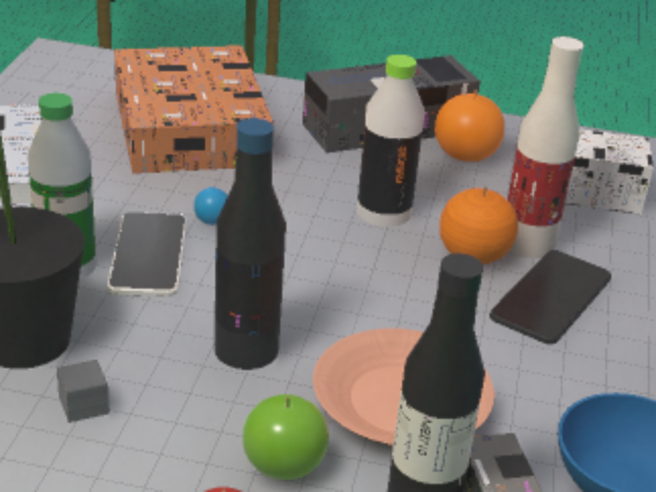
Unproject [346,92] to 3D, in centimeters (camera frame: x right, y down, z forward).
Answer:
(2.1, -17.9, 140.8)

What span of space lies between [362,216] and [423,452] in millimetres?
459

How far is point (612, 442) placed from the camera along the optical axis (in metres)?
1.019

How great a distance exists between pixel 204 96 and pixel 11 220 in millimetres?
426

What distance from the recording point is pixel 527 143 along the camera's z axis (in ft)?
3.972

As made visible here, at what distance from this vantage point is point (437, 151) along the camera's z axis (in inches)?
57.20

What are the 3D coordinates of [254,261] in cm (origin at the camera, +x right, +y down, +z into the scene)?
(-6.2, 1.3, 101.8)

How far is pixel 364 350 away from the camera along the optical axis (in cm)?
109.6

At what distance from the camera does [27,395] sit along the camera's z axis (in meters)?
1.033

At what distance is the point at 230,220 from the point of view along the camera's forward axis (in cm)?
100.9

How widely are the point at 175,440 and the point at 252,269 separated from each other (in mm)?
158

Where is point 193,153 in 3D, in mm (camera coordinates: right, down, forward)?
(-151, -104, 1360)

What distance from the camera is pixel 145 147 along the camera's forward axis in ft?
4.402

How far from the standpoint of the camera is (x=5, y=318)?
1.017 meters

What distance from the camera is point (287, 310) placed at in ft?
3.816
